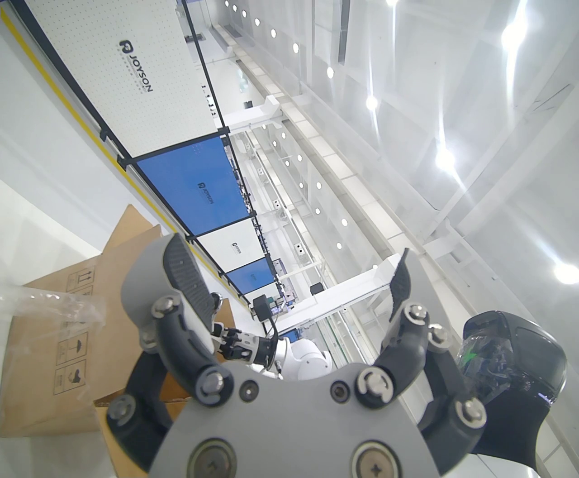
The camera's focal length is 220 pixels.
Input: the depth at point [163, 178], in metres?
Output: about 2.461 m
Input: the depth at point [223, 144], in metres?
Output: about 2.471 m
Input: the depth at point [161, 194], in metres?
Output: about 2.587 m
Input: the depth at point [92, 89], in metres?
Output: about 1.632 m
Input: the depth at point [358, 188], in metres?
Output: about 6.321 m
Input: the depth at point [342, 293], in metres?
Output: about 5.645 m
